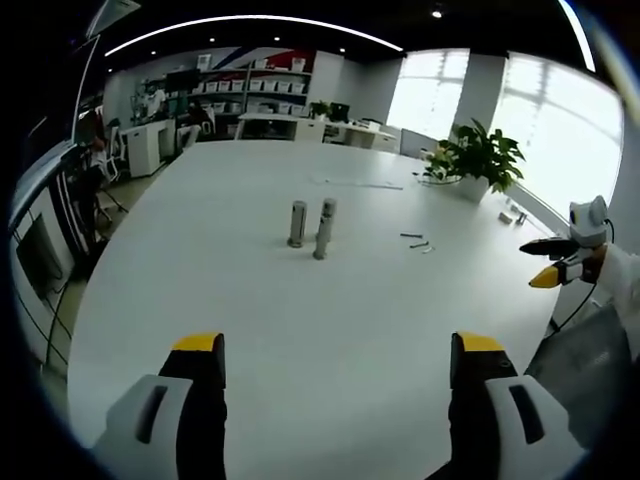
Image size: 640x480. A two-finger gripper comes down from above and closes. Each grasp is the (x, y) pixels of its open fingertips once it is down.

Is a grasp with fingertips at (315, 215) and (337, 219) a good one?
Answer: Yes

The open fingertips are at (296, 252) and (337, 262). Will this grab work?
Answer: No

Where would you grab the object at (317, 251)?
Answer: [[311, 220], [340, 225]]

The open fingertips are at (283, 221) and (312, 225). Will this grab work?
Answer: Yes

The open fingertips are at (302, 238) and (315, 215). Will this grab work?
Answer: No

